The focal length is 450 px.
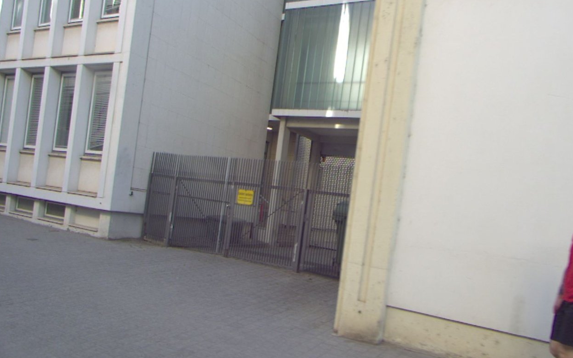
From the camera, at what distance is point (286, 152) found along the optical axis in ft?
49.0

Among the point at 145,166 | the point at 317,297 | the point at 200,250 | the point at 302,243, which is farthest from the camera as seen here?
the point at 145,166

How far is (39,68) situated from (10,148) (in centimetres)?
220

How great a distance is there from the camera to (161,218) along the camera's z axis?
11297 mm

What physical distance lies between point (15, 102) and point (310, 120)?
8221mm

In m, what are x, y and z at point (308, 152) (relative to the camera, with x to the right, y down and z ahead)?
(0.87, -1.00, 18.10)

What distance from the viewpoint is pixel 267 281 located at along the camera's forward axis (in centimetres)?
781

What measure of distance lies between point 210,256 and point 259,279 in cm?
207

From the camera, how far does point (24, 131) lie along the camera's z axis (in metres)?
12.7

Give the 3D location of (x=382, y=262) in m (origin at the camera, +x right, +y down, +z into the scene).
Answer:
(1.07, 0.90, 4.99)

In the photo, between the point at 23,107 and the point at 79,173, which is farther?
the point at 23,107

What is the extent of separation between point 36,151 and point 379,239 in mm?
10151

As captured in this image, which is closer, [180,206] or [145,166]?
[145,166]

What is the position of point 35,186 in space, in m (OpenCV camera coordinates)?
(-6.40, 0.20, 11.78)

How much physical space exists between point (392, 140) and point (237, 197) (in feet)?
16.6

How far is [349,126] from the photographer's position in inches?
539

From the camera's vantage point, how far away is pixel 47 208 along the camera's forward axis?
39.2ft

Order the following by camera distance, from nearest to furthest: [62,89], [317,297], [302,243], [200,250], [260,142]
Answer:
1. [317,297]
2. [302,243]
3. [200,250]
4. [62,89]
5. [260,142]

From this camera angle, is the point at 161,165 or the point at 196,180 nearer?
the point at 161,165

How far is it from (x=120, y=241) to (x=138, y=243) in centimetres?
42

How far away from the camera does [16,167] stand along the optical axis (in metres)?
12.6

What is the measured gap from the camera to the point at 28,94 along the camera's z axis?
12804mm

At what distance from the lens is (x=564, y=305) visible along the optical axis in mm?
3700
